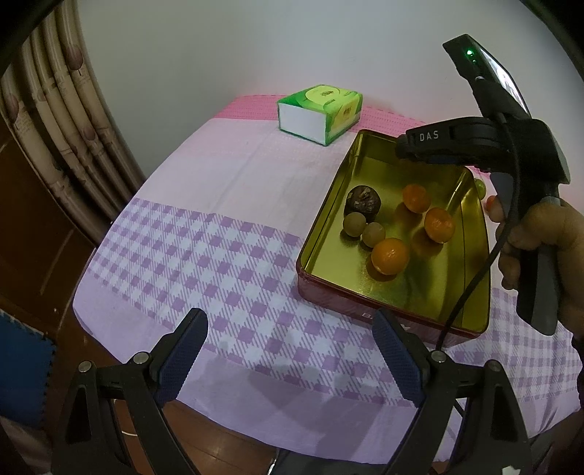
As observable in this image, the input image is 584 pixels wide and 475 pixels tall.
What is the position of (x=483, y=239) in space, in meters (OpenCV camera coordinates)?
(0.201, -0.009, 0.171)

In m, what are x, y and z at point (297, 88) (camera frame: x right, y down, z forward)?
(0.017, -0.377, 0.432)

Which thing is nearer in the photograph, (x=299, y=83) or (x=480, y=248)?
(x=480, y=248)

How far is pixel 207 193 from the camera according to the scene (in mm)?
278

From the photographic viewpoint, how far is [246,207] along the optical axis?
260mm

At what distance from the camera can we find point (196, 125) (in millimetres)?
599

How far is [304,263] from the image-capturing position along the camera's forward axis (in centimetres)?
18.1

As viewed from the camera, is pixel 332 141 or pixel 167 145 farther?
pixel 167 145

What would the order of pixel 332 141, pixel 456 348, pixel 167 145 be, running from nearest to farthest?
pixel 456 348, pixel 332 141, pixel 167 145

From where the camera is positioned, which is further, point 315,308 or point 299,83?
point 299,83

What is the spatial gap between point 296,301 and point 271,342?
0.043m

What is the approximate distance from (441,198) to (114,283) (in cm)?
44.5

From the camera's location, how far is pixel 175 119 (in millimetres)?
593

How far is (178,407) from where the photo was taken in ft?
0.483

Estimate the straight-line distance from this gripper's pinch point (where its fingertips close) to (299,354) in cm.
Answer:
6.8

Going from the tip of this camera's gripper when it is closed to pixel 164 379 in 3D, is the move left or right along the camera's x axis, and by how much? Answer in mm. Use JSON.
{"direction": "left", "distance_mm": 45}

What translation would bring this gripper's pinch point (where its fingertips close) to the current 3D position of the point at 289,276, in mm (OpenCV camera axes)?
(-1, -9, 80)

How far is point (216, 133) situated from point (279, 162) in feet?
0.542

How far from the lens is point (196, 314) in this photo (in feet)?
0.325

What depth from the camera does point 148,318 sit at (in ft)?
0.627

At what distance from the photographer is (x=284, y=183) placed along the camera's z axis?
0.913ft

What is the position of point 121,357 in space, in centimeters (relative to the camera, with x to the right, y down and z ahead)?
(-17.9, 11.5, 16.8)

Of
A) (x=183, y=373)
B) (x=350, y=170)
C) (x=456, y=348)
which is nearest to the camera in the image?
(x=183, y=373)

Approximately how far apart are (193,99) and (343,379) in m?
0.733

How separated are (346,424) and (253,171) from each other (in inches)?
12.19

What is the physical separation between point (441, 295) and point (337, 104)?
0.298 meters

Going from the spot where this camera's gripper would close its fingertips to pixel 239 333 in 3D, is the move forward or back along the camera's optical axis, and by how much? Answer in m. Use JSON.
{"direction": "forward", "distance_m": 0.053}
